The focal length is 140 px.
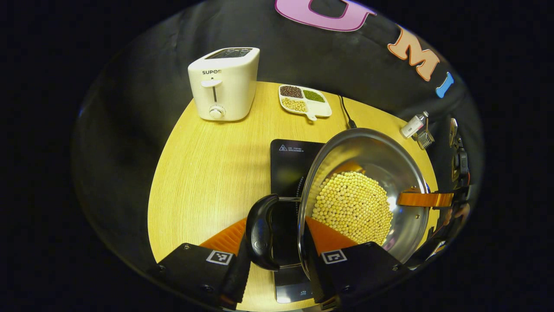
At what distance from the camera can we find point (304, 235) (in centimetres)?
9.9

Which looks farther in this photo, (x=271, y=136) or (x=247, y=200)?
(x=271, y=136)

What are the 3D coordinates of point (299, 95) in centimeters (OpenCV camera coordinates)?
(6.5, -21.8, 38.5)

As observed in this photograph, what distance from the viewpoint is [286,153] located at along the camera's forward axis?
0.221m

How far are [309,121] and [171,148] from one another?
34.8 cm

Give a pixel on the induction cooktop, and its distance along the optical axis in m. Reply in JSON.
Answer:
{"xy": [288, 169], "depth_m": 0.208}

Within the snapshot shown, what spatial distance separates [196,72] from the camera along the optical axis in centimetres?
16.2

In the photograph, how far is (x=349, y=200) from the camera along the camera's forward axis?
16.9cm

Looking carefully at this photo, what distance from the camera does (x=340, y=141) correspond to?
0.458 ft

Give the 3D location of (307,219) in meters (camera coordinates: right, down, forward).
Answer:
(0.029, 0.068, 0.123)

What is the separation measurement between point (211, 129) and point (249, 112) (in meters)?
0.105

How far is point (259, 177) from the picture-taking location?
247 mm

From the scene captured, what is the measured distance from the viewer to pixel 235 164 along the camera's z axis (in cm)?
25.0

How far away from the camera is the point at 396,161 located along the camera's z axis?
16.8 cm

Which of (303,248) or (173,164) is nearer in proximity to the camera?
(303,248)

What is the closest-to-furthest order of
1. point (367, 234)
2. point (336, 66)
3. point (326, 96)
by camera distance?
1. point (367, 234)
2. point (336, 66)
3. point (326, 96)

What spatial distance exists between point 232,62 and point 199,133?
187 millimetres

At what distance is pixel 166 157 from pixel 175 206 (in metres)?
0.120
